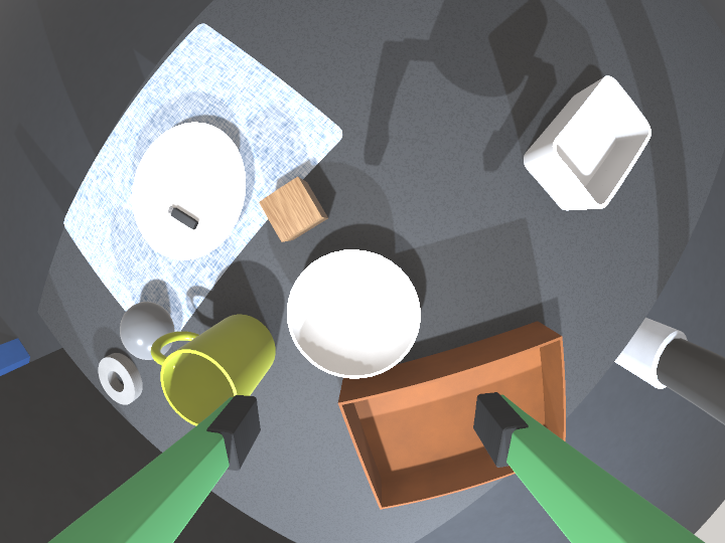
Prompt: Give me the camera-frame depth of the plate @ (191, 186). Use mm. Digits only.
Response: 324

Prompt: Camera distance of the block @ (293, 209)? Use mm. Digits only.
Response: 286

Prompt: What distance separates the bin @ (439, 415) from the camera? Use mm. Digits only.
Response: 352

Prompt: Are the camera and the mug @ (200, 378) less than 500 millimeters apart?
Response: yes

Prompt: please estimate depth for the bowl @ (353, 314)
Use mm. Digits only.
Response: 337

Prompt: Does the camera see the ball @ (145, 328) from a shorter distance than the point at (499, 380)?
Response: yes

